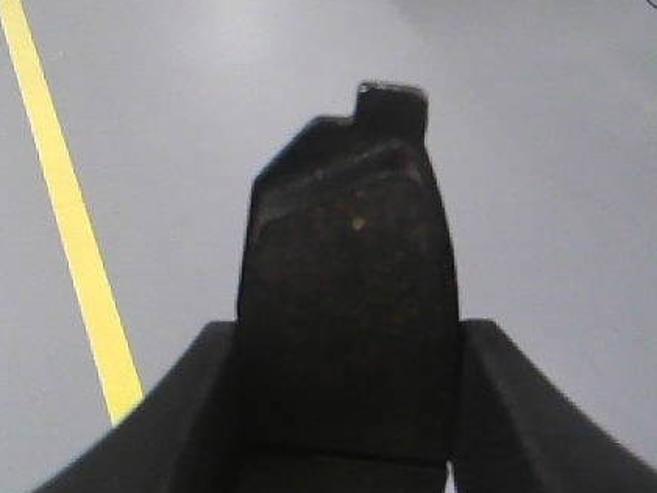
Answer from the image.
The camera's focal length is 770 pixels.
Estimate the extra distance from the camera to pixel (545, 77) compared with pixel (543, 465). Give it in metres. Leave out the unit.
1.94
Say how much deeper pixel (359, 46) sits than pixel (152, 305). Give it in metres. Leave out the unit.
0.65
what is distance of pixel (395, 432) to the camera
Give it in metres. Leave out the unit.
0.12
